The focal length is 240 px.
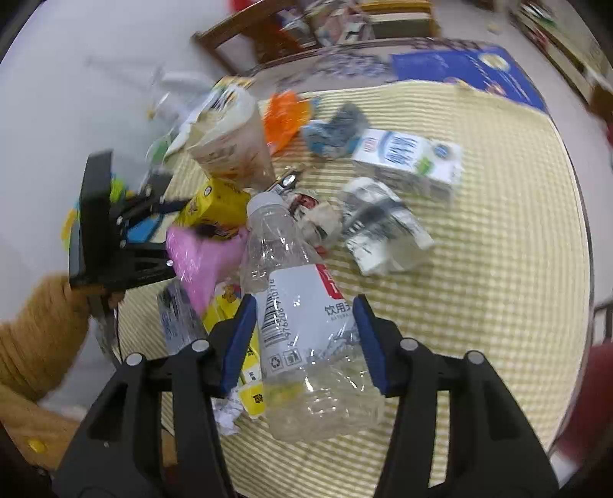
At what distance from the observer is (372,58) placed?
361mm

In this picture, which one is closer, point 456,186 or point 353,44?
point 456,186

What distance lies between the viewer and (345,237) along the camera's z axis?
0.22 m

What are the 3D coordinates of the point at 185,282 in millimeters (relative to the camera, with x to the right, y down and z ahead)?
(-83, 29, 148)

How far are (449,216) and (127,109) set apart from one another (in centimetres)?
73.5

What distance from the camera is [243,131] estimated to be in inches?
5.92

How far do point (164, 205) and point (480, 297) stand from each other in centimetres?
33.5

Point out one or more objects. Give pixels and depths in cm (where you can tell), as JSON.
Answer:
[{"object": "paper cup", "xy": [230, 142], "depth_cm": 15.1}, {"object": "orange bag", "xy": [286, 115], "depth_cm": 29.3}, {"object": "pink bag", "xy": [199, 257], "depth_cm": 15.5}, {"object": "yellow carton", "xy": [218, 203], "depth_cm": 19.9}, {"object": "crushed clear plastic bottle", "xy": [306, 304]}, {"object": "striped tablecloth", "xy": [479, 268], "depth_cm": 17.2}]

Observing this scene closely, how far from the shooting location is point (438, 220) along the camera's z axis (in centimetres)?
20.5

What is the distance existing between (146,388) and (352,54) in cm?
59.7

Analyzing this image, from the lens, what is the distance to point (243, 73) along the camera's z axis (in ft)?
1.91

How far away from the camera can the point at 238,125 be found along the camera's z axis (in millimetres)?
145

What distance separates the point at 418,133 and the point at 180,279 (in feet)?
0.98

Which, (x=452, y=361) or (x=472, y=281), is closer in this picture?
(x=452, y=361)

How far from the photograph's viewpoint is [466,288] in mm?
172

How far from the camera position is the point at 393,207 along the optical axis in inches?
7.21

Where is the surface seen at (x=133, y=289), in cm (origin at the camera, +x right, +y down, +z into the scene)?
(-33.4, 9.6, 36.3)

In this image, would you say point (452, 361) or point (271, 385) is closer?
point (452, 361)
